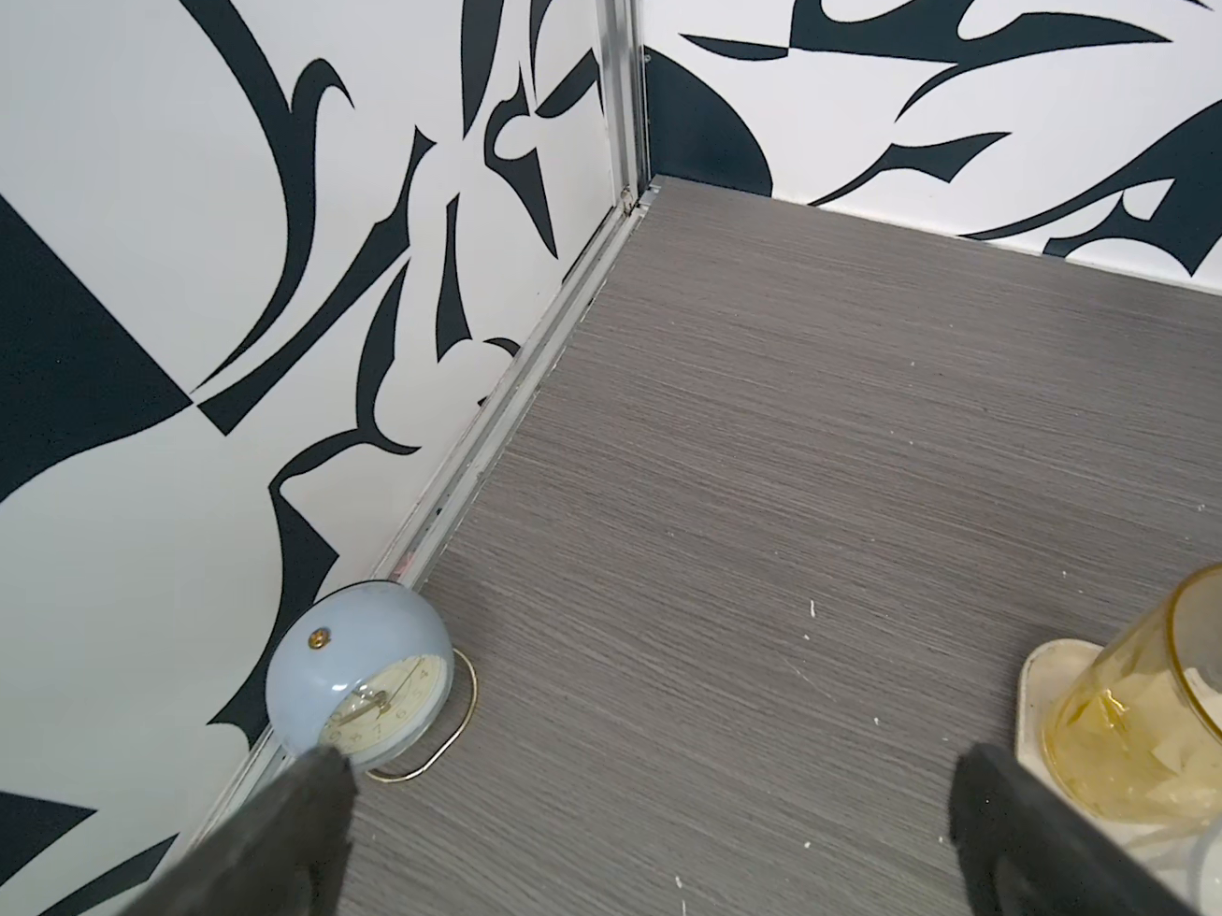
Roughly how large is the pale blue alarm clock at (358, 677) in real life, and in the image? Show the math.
Actual size ≈ 8.5 cm
Edge pixels: (299, 618), (418, 736)
Size in the image = √((418 - 299)² + (736 - 618)²) = 168 px
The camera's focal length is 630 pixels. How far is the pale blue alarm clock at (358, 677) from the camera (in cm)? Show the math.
Distance from the camera = focal length × actual size / size in the image = 630 × 8.5 / 168 = 31.9 cm
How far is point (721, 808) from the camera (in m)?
0.330
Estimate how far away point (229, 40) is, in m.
0.271
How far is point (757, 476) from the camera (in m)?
0.443
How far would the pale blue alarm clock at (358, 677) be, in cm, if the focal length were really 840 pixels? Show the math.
Distance from the camera = focal length × actual size / size in the image = 840 × 8.5 / 168 = 42.5 cm
